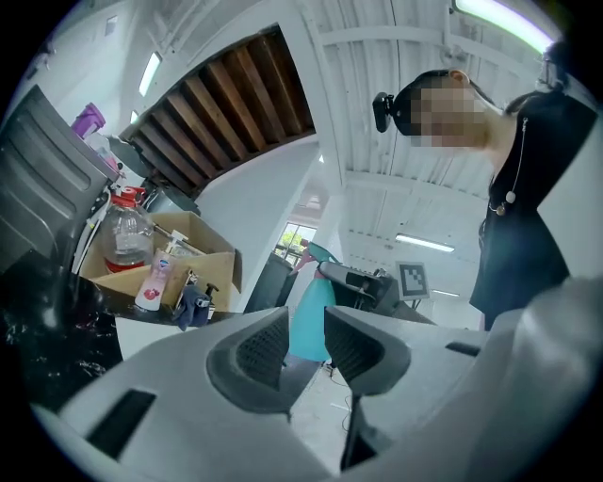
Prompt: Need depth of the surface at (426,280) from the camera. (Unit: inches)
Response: 7.5 in

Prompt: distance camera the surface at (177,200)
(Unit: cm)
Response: 103.3 cm

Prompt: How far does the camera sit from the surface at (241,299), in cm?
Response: 96.8 cm

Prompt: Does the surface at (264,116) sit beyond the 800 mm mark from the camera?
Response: yes

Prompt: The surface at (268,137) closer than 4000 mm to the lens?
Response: yes

